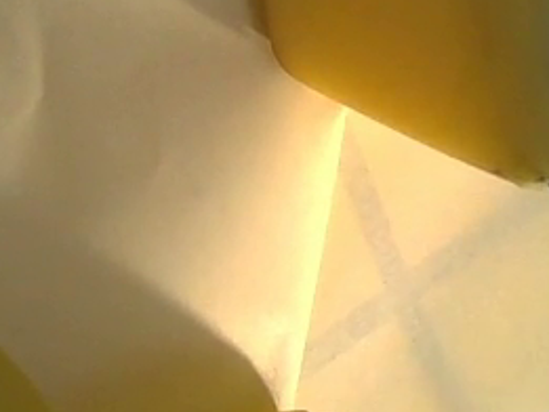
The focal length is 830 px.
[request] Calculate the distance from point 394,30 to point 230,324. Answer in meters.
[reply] 0.039 m
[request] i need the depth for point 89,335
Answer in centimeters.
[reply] 8.8 cm
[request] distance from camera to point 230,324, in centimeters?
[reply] 9.6 cm
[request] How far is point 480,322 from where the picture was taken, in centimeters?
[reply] 11.6 cm
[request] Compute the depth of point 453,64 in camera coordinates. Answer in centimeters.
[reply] 7.1 cm
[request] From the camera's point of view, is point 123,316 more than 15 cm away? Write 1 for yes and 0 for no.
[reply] 0
